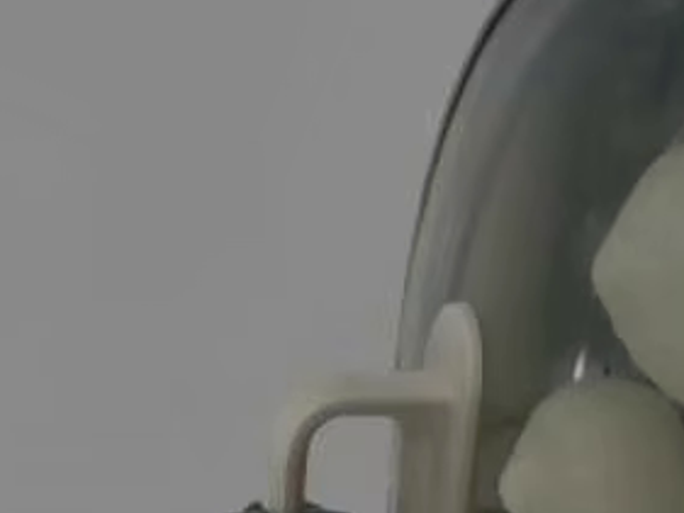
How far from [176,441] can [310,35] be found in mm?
256

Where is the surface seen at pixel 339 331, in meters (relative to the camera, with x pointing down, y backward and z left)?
(0.047, -0.494, 0.003)

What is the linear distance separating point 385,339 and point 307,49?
179 mm

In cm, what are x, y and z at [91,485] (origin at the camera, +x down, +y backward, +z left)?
(14.2, -47.6, 15.6)

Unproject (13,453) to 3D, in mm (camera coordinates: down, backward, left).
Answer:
(120, -464, 202)

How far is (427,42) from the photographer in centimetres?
48.7

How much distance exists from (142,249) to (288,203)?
9.1 centimetres

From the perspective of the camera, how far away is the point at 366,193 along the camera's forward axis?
0.489m

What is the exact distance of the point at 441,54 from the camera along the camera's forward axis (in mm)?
489

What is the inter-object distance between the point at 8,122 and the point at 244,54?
0.463 ft

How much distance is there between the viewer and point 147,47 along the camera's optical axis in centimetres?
45.8

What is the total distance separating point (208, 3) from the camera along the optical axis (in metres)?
0.463

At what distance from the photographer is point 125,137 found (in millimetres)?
460

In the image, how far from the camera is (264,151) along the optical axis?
47.6 centimetres

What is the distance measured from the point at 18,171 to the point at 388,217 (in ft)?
0.720

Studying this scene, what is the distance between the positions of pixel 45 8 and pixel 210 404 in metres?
0.250

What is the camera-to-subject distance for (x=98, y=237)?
462 mm

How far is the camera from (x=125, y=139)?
0.460 metres
